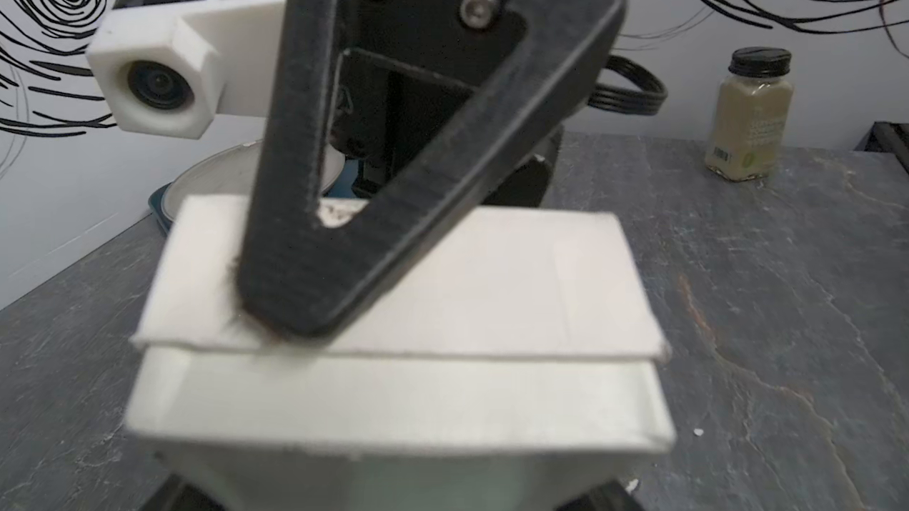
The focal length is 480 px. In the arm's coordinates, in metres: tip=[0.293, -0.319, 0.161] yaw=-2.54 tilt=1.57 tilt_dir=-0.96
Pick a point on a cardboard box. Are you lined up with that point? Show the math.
Cardboard box: pixel (401, 407)
Where the gripper would land if lowered vertically: (393, 457)
Offset right in the picture ~ 0.006 m
Offset up in the picture ~ -0.018 m (measured parallel to the ground, though from here the point appears above the landing spot)
Picture right, in the arm's axes = (cos(yaw), sin(yaw)) = (cos(-2.54), sin(-2.54)) = (-0.824, -0.566)
Picture up, in the arm's axes = (-sin(yaw), cos(yaw)) = (0.566, -0.824)
Move = offset right * picture right + offset up * picture up = 0.006 * (-0.824, -0.566) + (-0.018) * (0.566, -0.824) = (-0.015, 0.011) m
Target = tip + move = (0.293, -0.319) + (-0.015, 0.011) = (0.278, -0.308) m
Distance to move = sqrt((-0.015)**2 + 0.011**2) = 0.019 m
Lined up (within 0.02 m)? 0.019 < 0.02, so yes
